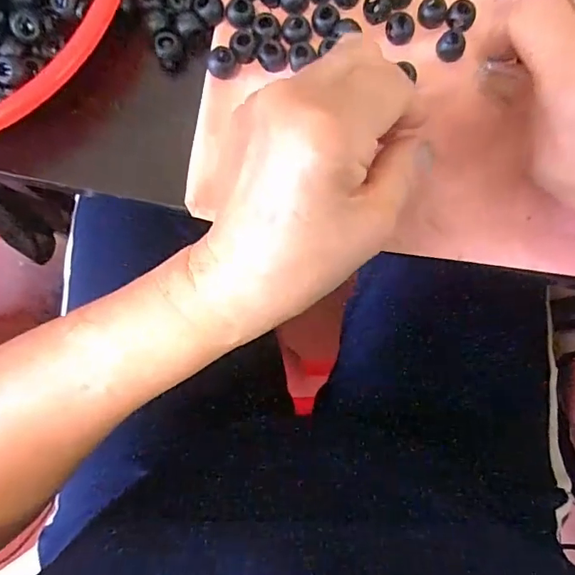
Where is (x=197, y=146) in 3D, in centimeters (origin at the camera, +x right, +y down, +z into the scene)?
(-4.7, -7.4, 25.7)

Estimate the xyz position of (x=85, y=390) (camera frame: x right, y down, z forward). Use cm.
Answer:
(-8.4, 4.3, 20.9)

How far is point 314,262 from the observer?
0.19 meters

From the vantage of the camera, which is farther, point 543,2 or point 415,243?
point 415,243

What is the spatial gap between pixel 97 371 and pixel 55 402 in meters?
0.02

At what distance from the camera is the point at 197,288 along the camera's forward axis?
0.20 meters

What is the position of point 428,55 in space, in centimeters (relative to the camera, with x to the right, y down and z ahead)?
(7.9, -13.0, 26.7)

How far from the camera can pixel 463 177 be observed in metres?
0.25

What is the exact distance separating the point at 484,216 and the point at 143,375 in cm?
18.6

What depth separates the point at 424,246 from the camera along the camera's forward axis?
0.25 m

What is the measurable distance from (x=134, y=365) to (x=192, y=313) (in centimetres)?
3.3

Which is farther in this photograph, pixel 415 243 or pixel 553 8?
pixel 415 243

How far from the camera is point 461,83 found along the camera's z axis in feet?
0.85

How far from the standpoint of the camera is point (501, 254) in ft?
0.81

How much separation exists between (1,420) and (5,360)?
0.03m

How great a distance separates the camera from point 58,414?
0.21m

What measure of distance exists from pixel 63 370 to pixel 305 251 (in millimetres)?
117

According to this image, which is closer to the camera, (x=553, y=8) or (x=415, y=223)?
(x=553, y=8)

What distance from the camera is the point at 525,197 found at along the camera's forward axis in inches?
9.80

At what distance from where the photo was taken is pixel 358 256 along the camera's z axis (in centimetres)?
19.4
